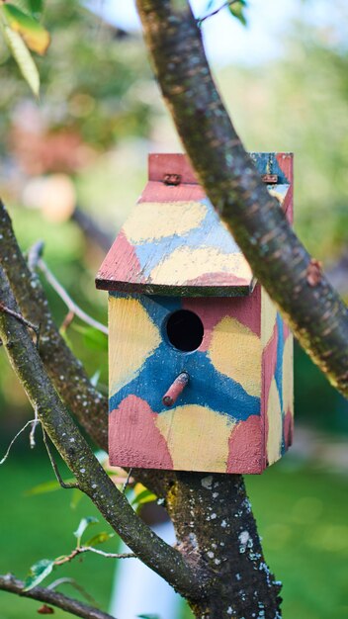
For my lab report, what is the width of the birdhouse roof seen at 181,236? Reply in plain English. 14.3 cm or so.
Depth to the birdhouse roof seen at 181,236, please. Reply in plain English. Depth: 118.0 cm.
Okay, and how long is the birdhouse roof seen at 181,236? Reply in plain English. close to 20.6 cm
I'd like the real length of the roof edge overhang seen at 175,289, please. Reply in plain English. 13.7 cm end to end.
